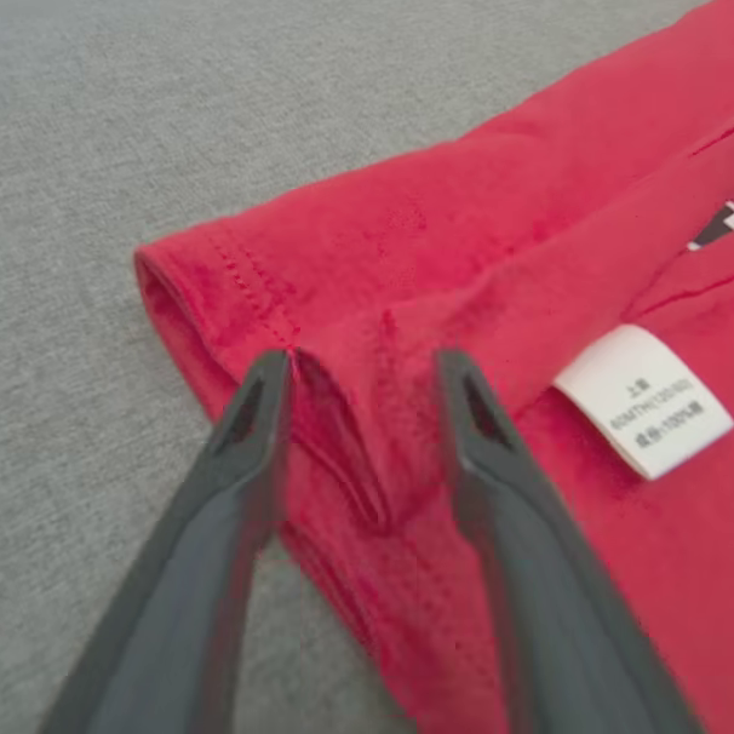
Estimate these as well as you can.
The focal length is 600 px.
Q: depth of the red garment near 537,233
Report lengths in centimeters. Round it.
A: Somewhere near 16 centimeters.
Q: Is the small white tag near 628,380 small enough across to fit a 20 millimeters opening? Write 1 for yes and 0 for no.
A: 0
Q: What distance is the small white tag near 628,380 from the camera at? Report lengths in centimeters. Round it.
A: That's 12 centimeters.
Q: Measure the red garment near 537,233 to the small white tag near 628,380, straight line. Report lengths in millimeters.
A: It's about 56 millimeters.
